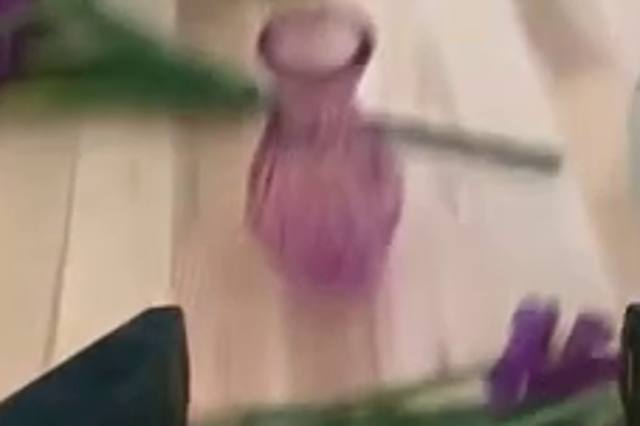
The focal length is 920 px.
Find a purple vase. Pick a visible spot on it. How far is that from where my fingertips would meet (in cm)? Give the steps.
Where the fingertips would meet: pixel (408, 353), depth ~ 10.9 cm
Purple vase: pixel (325, 179), depth ~ 32.9 cm
Ahead = object depth - fingertip depth = 32.9 - 10.9 = 22.0 cm
Right of the fingertips ~ -0.8 cm
Down from the fingertips ~ -2.5 cm
Straight-line distance = sqrt(ahead**2 + right**2 + down**2) = sqrt(22.0**2 + (-0.8)**2 + (-2.5)**2) = 22.2 cm
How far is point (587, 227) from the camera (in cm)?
38.0
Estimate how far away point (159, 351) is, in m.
0.090
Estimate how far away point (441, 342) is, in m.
0.348
